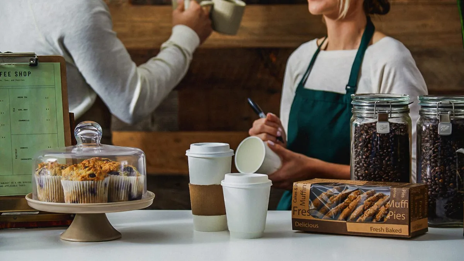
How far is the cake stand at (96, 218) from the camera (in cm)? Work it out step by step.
Edges: (25, 199), (155, 196)
Physical size ≈ 23.3 cm
Size in the image = √((155 − 25)² + (199 − 196)²) = 130 px
Focal length ≈ 1240 px
Distance = focal length × physical size / size in the image = 1240 × 23.3 / 130 = 222.2 cm
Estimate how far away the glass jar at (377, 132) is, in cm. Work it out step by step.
Edges: (382, 93), (382, 181)
Physical size ≈ 16.4 cm
Size in the image = 181 − 93 = 88 px
Distance = focal length × physical size / size in the image = 1240 × 16.4 / 88 = 231.1 cm
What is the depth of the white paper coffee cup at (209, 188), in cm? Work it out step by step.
Edges: (209, 142), (209, 232)
Physical size ≈ 16.5 cm
Size in the image = 232 − 142 = 90 px
Distance = focal length × physical size / size in the image = 1240 × 16.5 / 90 = 227.3 cm
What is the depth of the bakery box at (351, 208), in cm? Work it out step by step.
Edges: (292, 205), (427, 211)
Physical size ≈ 24.4 cm
Size in the image = √((427 − 292)² + (211 − 205)²) = 135 px
Distance = focal length × physical size / size in the image = 1240 × 24.4 / 135 = 224.1 cm
